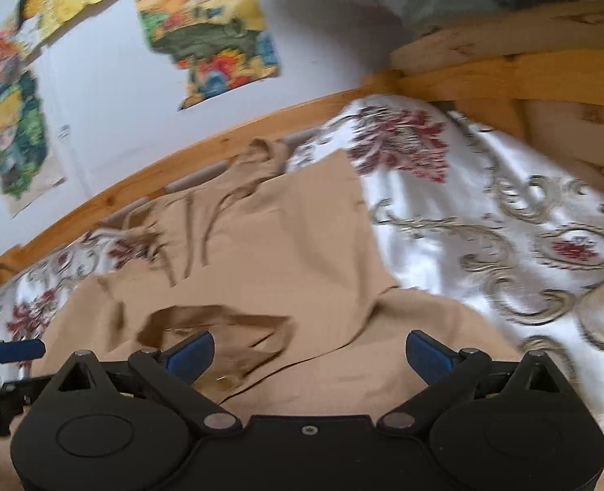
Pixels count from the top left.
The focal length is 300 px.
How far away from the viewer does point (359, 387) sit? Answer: 19.1 centimetres
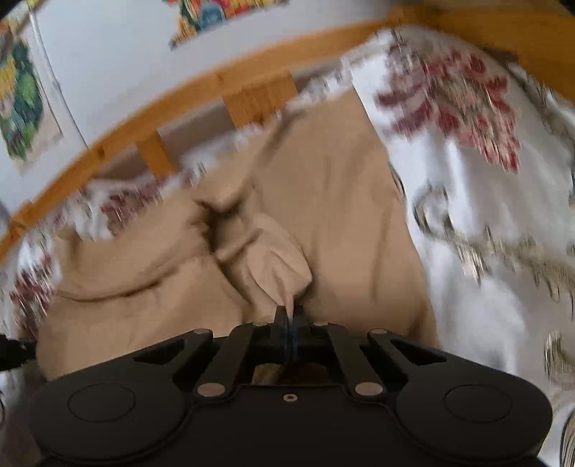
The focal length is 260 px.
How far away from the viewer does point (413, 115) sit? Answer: 18.4 centimetres
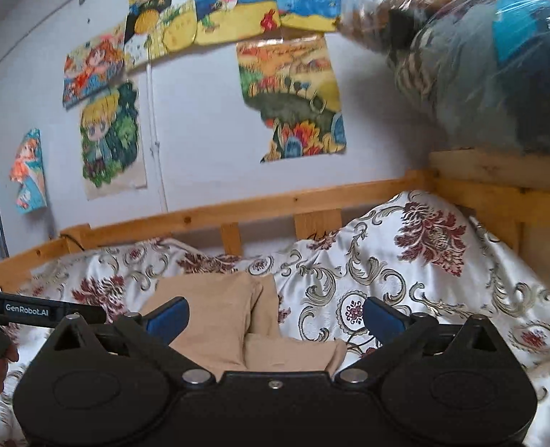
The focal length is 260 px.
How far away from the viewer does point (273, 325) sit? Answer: 41.0 centimetres
